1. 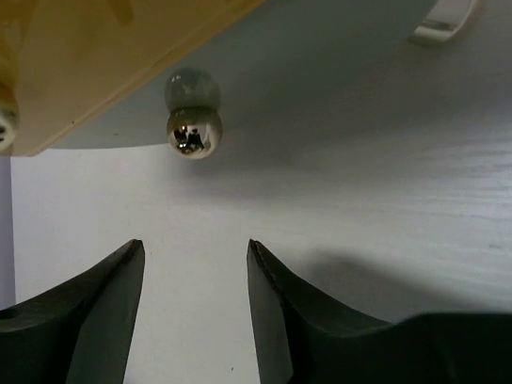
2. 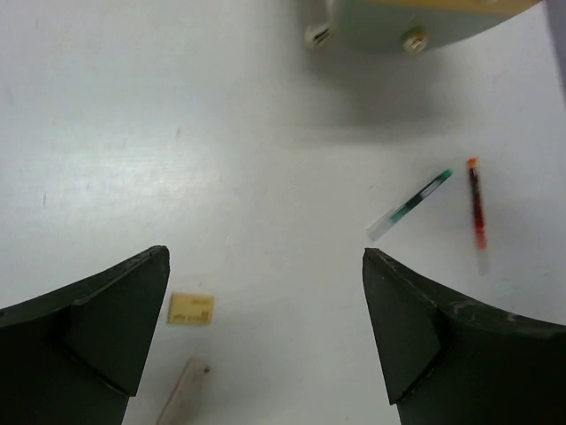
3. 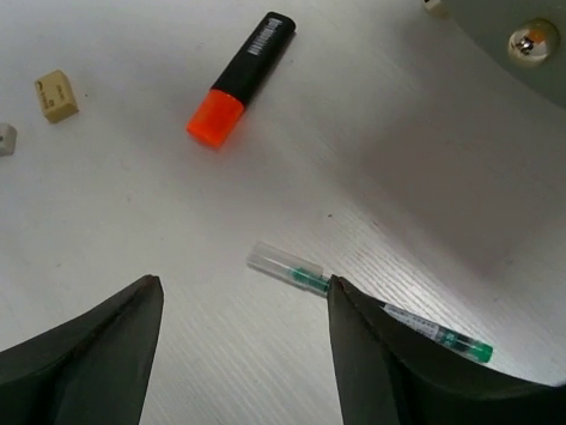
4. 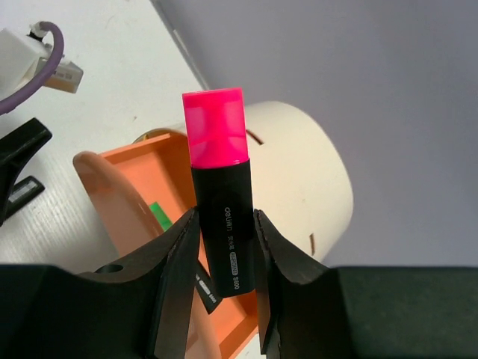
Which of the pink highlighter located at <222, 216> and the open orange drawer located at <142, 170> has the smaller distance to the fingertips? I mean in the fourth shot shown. pink highlighter
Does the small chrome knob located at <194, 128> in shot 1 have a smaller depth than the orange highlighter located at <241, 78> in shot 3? yes
